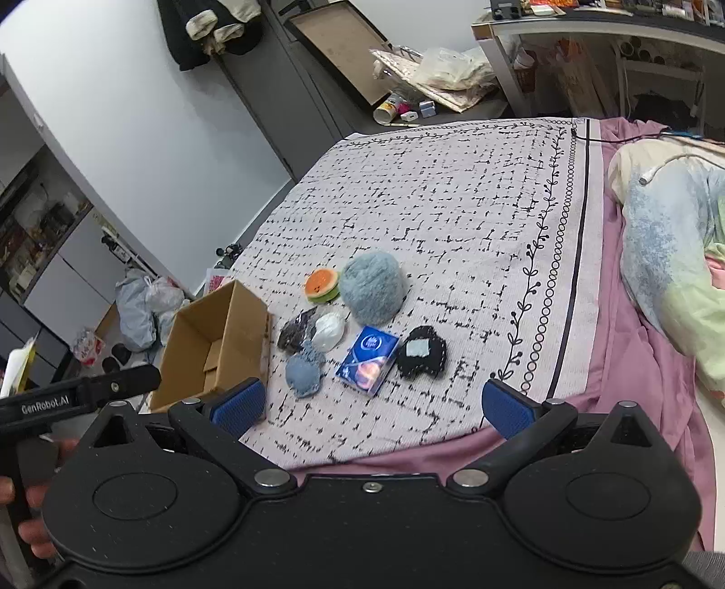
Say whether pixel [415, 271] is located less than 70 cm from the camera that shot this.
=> yes
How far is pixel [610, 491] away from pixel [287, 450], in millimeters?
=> Roughly 358 mm.
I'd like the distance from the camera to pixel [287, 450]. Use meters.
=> Roughly 0.344 m from the viewpoint.
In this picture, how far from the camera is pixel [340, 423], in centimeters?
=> It's about 35.1 cm away.
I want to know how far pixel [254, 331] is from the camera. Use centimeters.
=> 45.5 cm from the camera.
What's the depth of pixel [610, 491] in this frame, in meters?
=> 0.043 m.
